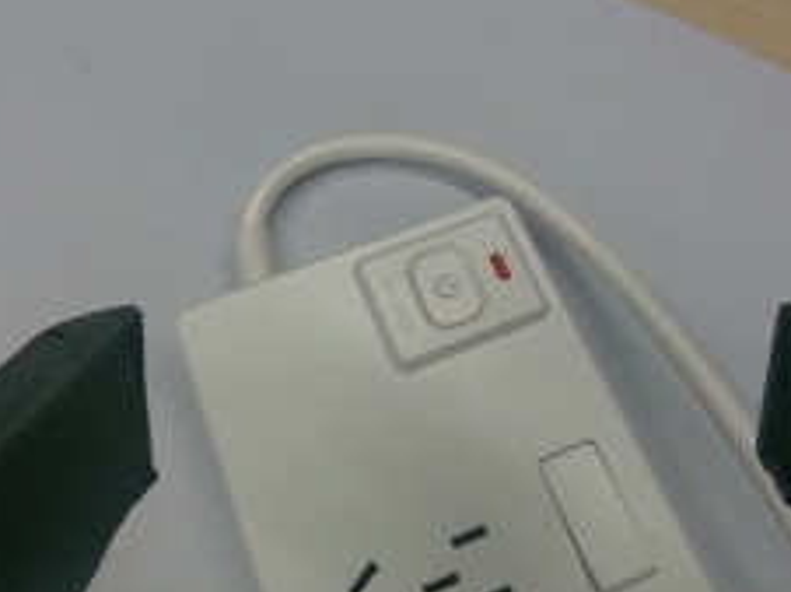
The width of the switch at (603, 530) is 13 mm.
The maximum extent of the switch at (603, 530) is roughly 28 mm.
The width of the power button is 13 mm.
